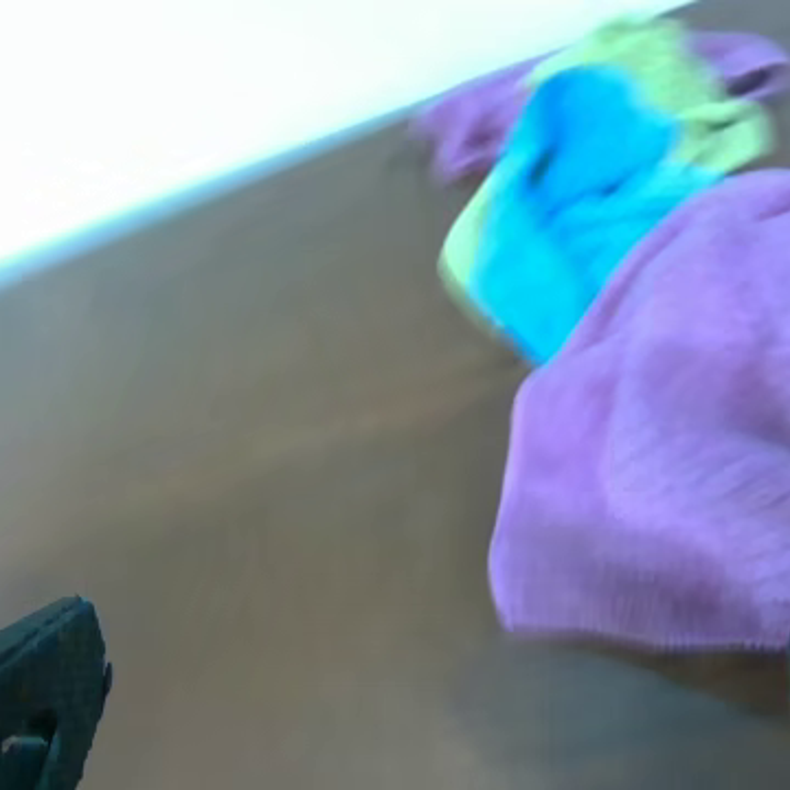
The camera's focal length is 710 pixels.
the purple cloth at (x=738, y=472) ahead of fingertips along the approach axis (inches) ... 4
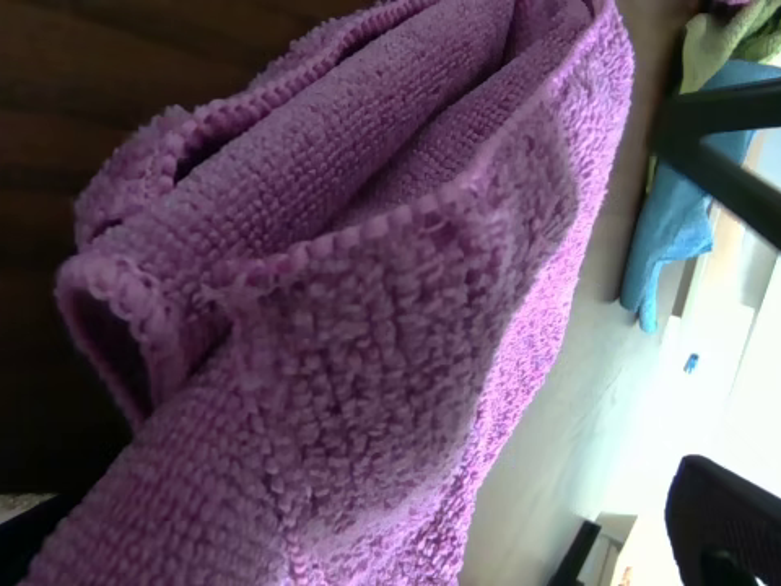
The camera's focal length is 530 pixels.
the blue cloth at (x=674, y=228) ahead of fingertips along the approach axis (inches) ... 13
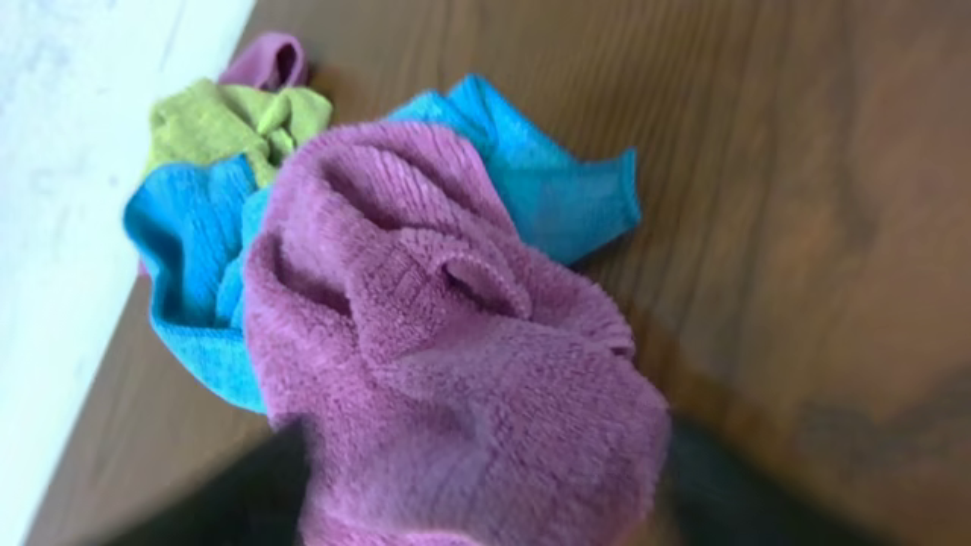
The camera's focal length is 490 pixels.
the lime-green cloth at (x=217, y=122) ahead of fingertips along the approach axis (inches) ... 9
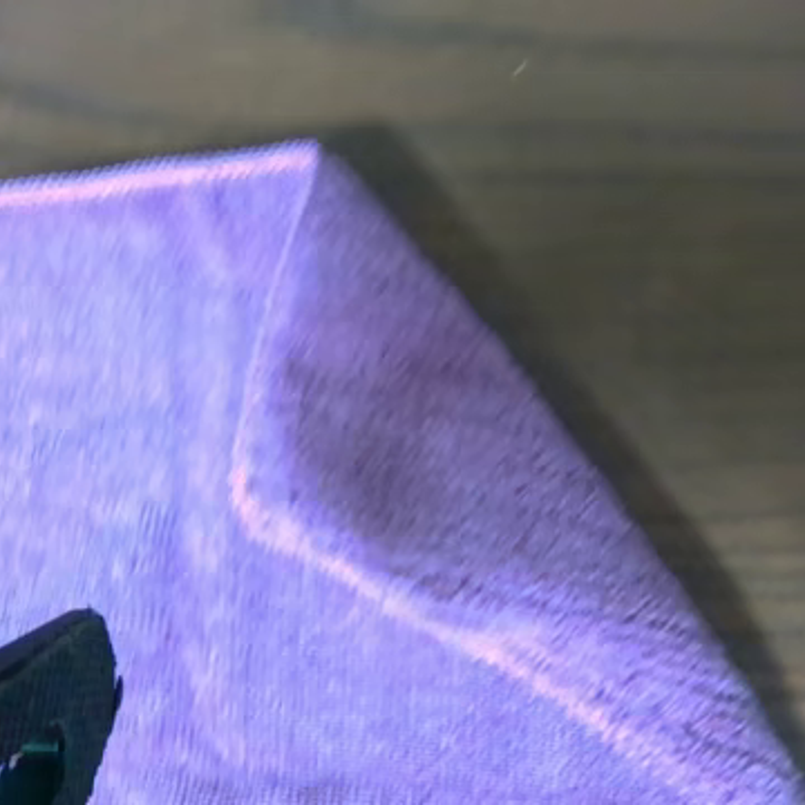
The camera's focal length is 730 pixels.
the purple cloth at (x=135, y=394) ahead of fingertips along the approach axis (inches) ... 4
